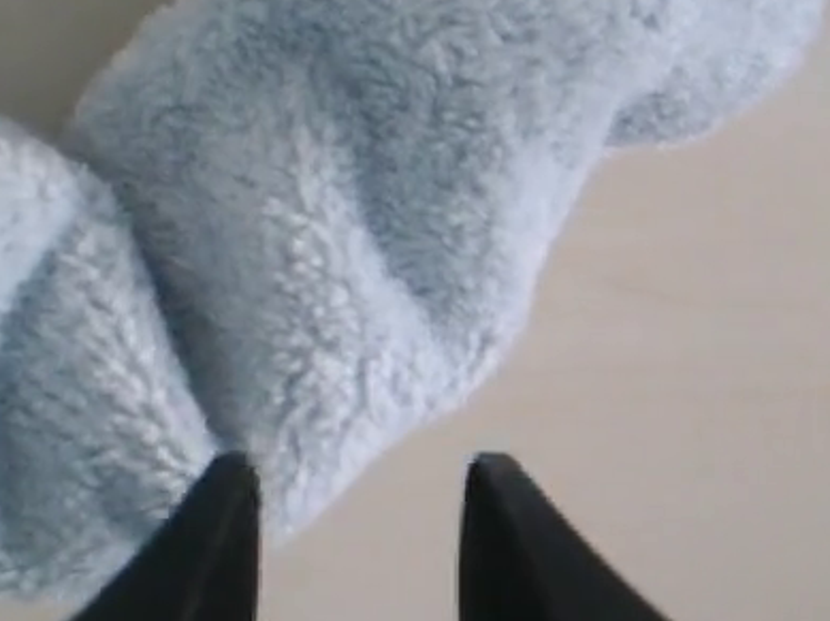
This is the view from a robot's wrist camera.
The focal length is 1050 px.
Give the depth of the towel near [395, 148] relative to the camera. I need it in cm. The camera is 15.7 cm from the towel near [395, 148].
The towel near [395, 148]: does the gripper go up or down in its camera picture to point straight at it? In the picture, up.
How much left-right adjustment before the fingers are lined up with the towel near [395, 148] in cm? Roughly 0.5 cm right.
